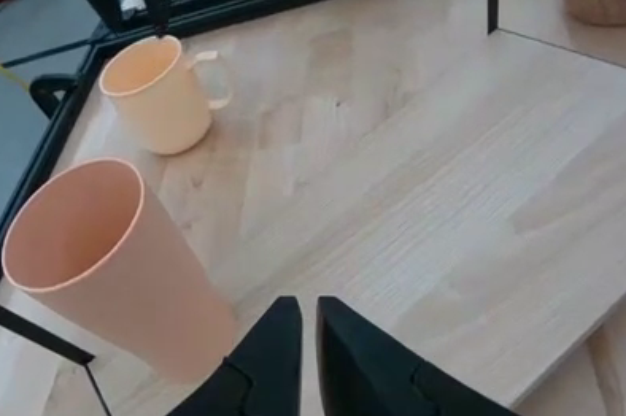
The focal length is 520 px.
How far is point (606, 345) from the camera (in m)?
0.283
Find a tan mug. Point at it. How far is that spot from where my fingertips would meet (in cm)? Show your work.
Where the fingertips would meet: pixel (309, 323), depth ≈ 11.0 cm
Tan mug: pixel (142, 64), depth ≈ 50.2 cm
Ahead = object depth − fingertip depth = 50.2 − 11.0 = 39.2 cm
Right of the fingertips ≈ -12.7 cm
Down from the fingertips ≈ -18.5 cm
Distance = √(ahead² + right² + down²) = √(39.2² + (-12.7)² + (-18.5)²) = 45.2 cm
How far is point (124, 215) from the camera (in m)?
0.275
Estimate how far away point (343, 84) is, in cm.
50.1
